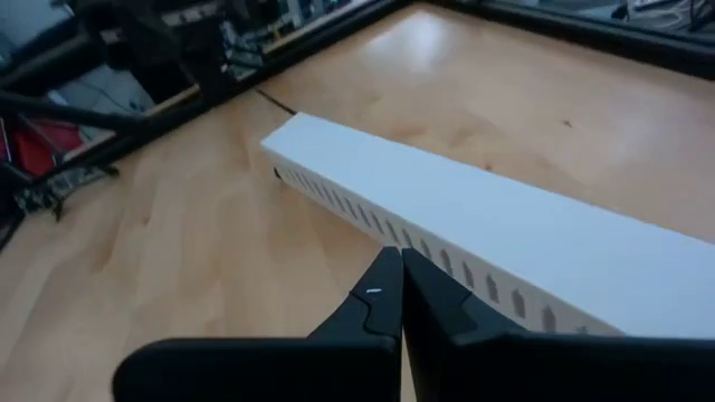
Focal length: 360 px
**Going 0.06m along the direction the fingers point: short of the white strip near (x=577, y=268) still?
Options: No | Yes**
No

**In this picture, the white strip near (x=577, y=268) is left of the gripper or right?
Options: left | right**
right

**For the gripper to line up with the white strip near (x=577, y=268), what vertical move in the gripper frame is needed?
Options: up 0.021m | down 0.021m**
down 0.021m

